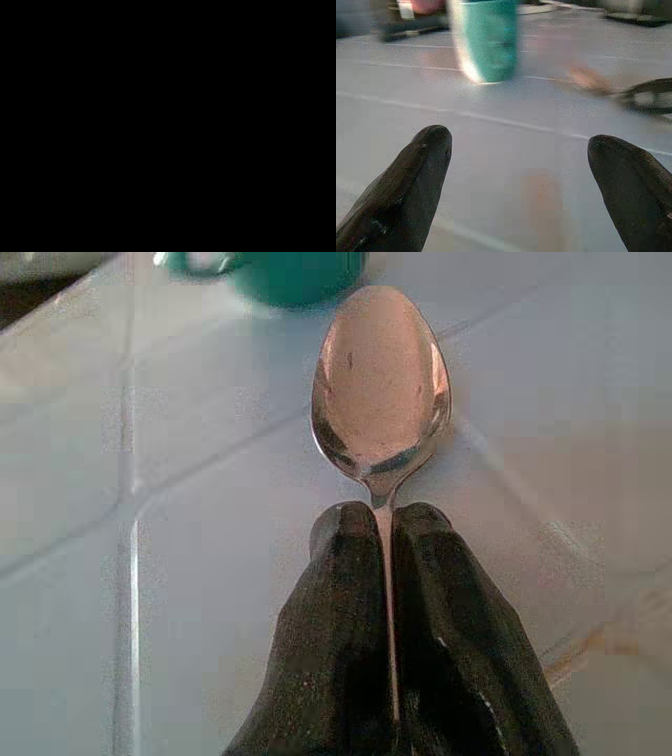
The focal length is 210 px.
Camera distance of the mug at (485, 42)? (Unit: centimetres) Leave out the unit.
22.5
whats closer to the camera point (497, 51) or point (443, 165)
point (443, 165)
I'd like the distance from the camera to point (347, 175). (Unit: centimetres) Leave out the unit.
16.1
